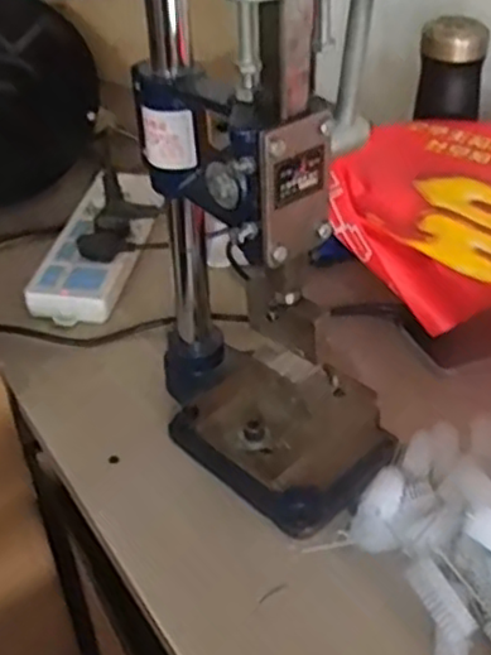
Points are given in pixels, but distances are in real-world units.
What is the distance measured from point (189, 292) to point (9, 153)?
0.367m

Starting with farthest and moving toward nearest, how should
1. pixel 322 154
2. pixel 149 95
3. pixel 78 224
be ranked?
pixel 78 224, pixel 149 95, pixel 322 154

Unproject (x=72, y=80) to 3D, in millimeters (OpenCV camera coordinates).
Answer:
(-193, -277, 871)

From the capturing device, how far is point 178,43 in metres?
0.496

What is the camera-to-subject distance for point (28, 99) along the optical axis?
2.797 ft

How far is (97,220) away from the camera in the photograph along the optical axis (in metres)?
0.808

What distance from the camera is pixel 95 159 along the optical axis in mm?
947

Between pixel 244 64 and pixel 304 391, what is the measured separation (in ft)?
0.821

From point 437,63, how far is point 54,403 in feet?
1.698

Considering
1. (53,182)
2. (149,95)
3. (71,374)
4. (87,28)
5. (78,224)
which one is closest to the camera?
(149,95)

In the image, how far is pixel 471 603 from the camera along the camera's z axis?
1.602 feet

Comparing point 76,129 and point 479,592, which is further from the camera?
point 76,129

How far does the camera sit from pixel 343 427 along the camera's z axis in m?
0.586

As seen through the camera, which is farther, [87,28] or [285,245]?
[87,28]

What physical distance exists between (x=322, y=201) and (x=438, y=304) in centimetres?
22.4

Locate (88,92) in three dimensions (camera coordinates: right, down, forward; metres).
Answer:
(-0.179, -0.269, 0.893)

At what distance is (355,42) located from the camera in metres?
0.466

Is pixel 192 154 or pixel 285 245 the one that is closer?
pixel 285 245

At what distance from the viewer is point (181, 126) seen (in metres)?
0.511

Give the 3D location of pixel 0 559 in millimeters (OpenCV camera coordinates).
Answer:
(-219, 206, 738)

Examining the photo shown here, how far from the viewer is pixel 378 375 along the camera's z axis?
718 mm

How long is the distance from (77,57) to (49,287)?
10.98 inches

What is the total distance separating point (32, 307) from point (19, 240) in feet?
0.477
